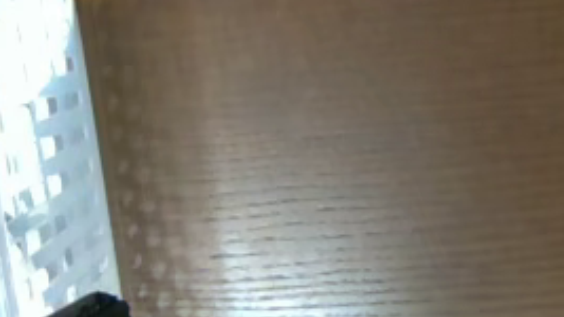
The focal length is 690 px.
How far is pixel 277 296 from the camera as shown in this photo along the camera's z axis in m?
0.30

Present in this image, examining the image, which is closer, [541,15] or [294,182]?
[541,15]

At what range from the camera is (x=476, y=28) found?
0.26 meters

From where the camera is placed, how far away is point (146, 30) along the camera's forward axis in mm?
284

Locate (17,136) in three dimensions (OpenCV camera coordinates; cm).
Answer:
(-8.2, -0.8, 23.6)

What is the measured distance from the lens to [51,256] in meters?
0.25

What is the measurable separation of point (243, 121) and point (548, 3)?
0.429ft

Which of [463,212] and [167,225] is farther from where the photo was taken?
[167,225]

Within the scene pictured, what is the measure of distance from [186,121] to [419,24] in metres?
0.10

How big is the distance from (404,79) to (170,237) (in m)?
0.12

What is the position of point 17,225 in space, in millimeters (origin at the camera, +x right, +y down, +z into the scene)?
(-79, 20, 229)

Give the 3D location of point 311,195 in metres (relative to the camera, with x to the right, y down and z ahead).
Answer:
(0.013, 0.015, 0.286)

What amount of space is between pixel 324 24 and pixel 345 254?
3.75 inches

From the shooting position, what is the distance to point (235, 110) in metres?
0.28

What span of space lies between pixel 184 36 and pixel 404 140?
97mm

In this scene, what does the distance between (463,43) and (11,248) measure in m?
0.17

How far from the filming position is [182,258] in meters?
0.30

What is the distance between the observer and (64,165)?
265mm

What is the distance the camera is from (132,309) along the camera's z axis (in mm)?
309

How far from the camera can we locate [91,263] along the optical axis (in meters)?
0.28

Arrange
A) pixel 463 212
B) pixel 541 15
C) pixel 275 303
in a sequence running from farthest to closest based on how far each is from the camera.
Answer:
1. pixel 275 303
2. pixel 463 212
3. pixel 541 15

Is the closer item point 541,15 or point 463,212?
point 541,15

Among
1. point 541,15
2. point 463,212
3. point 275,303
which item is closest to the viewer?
point 541,15
